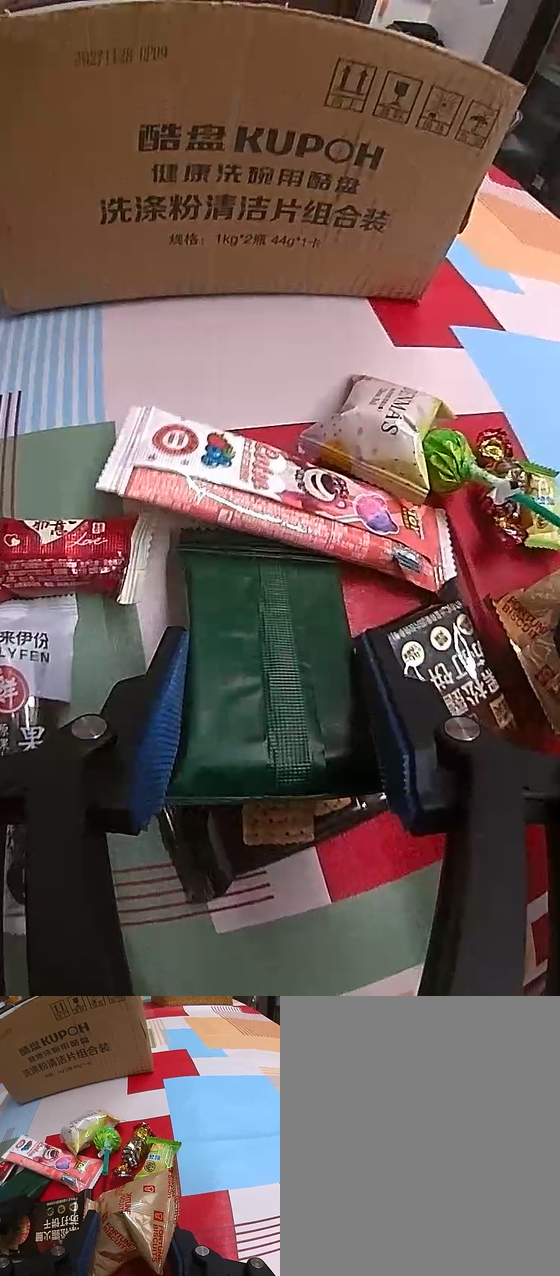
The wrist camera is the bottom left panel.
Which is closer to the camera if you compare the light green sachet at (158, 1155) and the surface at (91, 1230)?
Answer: The surface at (91, 1230)
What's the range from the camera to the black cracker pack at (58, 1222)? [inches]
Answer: 5.1 inches
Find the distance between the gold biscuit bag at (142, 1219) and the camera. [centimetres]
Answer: 7.9 centimetres
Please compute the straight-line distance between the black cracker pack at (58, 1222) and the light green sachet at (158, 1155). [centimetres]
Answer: 9.8 centimetres
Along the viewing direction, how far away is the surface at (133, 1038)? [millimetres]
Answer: 207 millimetres
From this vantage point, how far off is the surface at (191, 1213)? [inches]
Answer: 5.2 inches
